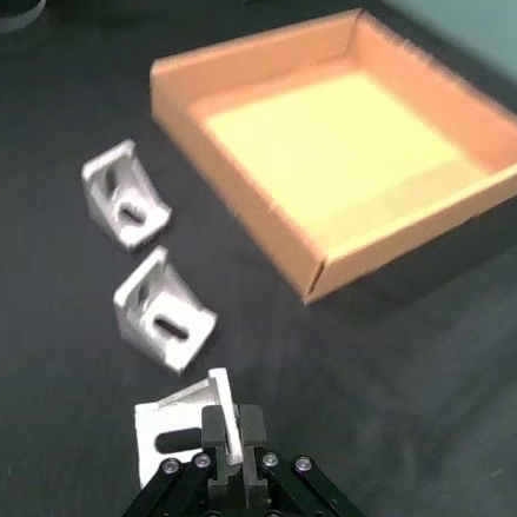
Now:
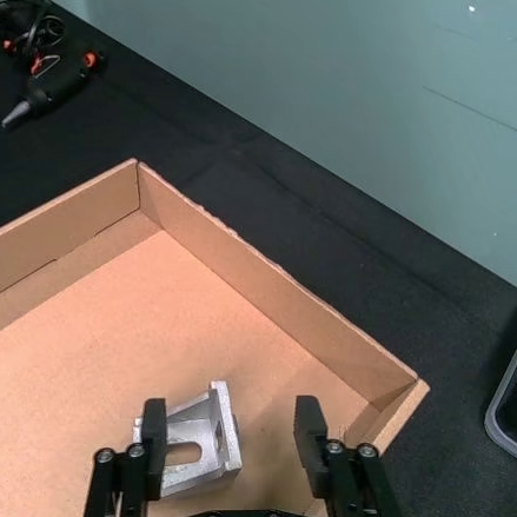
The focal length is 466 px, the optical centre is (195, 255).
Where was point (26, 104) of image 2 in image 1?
out of view
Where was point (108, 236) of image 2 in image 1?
[322, 71]
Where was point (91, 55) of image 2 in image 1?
out of view
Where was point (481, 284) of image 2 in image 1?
out of view
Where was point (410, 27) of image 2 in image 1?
out of view
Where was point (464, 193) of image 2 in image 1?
out of view
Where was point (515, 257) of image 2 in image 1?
out of view
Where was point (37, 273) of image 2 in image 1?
[275, 81]
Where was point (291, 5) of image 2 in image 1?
out of view
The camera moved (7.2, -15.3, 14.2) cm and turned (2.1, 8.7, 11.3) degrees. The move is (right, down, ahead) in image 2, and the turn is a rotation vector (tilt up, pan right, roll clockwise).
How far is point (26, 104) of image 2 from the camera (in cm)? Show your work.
In image 1: out of view, so can't triangulate
Estimated depth: about 35.9 cm
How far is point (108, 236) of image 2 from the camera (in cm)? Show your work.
In image 1: (322, 71)
Lens distortion: small
Without the rotation = (322, 71) rotated by (-2.1, -8.7, -11.3) degrees = (213, 81)
Shift in y = 81 - 236 = -155 px
Pixels from centre = 81 - 255 = -174 px
Depth = (focal length * move down - pixels from centre * move ahead) / shift = (466 * (-15.3) - (-174) * 14.2) / (-155) = (-7129.8 - (-2470.8)) / (-155) = -4659 / (-155) = 30.1 cm
